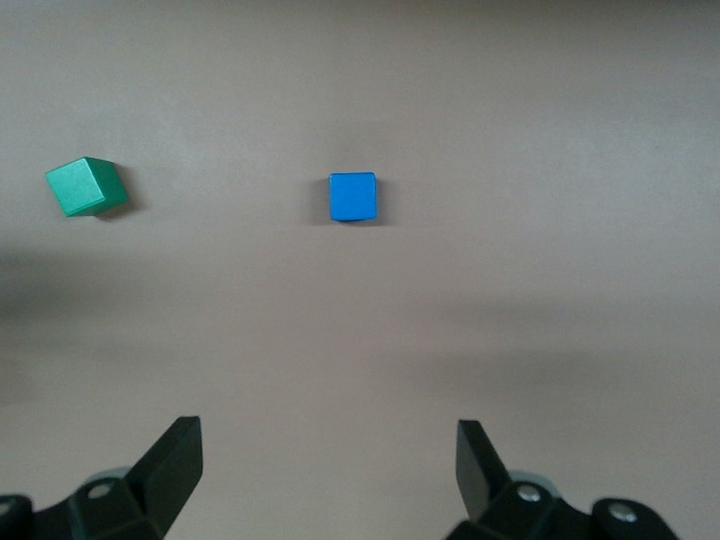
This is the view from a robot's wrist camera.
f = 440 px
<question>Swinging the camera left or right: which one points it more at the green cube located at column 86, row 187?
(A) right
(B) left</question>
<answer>B</answer>
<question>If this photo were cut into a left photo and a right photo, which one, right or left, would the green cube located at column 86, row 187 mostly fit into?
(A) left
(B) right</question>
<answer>A</answer>
